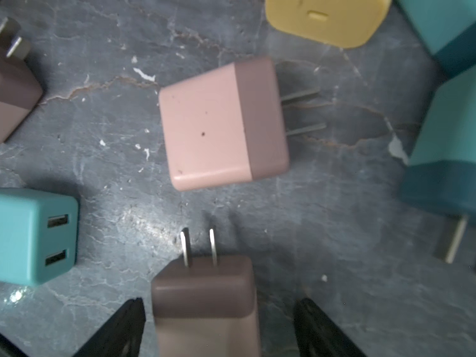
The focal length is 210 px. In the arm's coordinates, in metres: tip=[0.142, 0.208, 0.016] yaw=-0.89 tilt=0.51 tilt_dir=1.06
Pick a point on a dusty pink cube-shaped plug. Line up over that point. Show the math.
Dusty pink cube-shaped plug: pixel (206, 314)
Where the gripper would land: (220, 309)
Gap right in the image ≈ -0.003 m
Gap up in the image ≈ 0.005 m, ignoring height (the point only appears below the landing spot because of the viewpoint)
Image right, in the arm's axes = (cos(yaw), sin(yaw)) = (cos(-0.89), sin(-0.89)) = (0.629, -0.777)
Image up, in the arm's axes = (-sin(yaw), cos(yaw)) = (0.777, 0.629)
Move = gap right × image right + gap up × image up = -0.003 × (0.629, -0.777) + 0.005 × (0.777, 0.629) = (0.002, 0.005) m
Target = tip + move = (0.142, 0.208) + (0.002, 0.005) = (0.144, 0.213) m
Distance to move = √(0.002² + 0.005²) = 0.005 m
Lined up to begin with (within 0.02 m)? 0.005 < 0.02, so yes
